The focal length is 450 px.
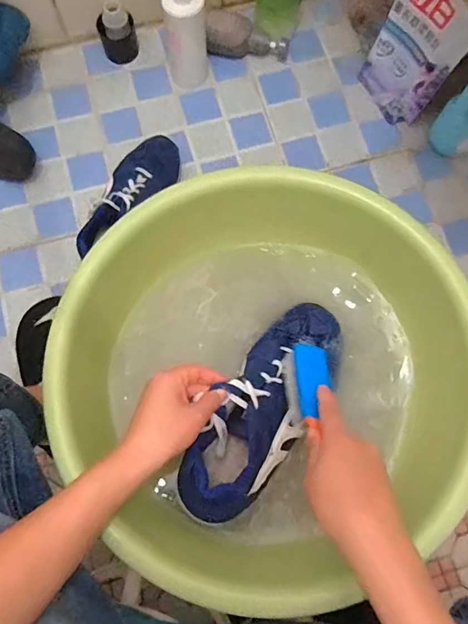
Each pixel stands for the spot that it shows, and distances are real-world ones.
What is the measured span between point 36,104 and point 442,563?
1032mm

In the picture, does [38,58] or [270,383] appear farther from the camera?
[38,58]

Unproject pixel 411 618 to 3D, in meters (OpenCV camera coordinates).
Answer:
(0.114, 0.197, 0.281)

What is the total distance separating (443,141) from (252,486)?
68.3 cm

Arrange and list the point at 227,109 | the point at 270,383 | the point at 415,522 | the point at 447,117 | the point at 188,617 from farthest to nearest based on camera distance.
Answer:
1. the point at 227,109
2. the point at 447,117
3. the point at 188,617
4. the point at 270,383
5. the point at 415,522

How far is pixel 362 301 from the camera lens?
0.530 meters

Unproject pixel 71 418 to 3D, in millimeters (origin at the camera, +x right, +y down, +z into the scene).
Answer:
(-151, 99, 410)

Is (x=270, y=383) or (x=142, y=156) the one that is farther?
(x=142, y=156)

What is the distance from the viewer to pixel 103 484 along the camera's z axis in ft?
1.125

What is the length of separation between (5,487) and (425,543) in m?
0.360

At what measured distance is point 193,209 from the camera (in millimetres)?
480

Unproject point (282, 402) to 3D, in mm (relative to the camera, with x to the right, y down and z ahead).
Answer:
(50, 96, 470)

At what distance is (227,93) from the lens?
854 millimetres

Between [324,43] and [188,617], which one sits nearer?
[188,617]

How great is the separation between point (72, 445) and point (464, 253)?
717mm

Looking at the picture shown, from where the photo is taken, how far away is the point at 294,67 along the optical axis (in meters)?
0.878

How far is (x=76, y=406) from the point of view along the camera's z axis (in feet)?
1.376

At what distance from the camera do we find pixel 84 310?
439mm

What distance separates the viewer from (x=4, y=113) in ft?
2.662

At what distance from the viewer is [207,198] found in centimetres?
48.0

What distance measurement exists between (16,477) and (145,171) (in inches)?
21.74

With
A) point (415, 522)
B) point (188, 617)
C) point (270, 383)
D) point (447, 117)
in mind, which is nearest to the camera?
point (415, 522)

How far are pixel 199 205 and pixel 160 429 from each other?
9.38 inches
